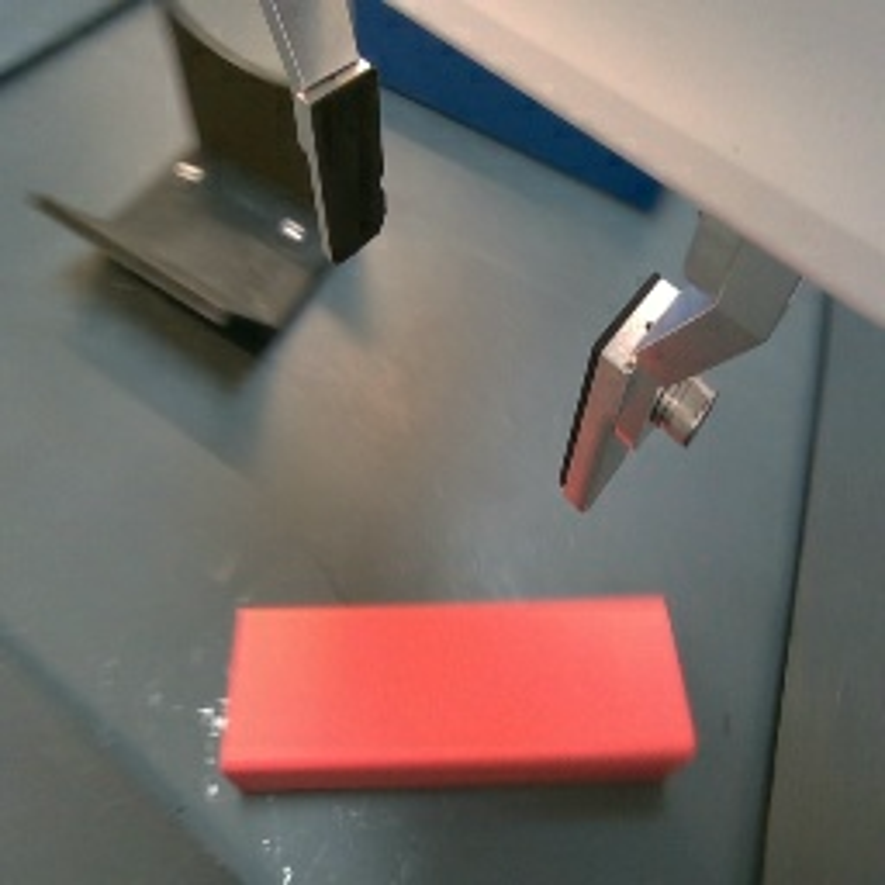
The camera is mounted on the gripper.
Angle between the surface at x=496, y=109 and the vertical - 2 degrees
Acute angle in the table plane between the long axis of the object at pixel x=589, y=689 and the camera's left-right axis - 2 degrees
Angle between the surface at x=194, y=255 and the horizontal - 1 degree
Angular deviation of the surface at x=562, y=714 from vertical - 89 degrees
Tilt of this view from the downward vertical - 36 degrees
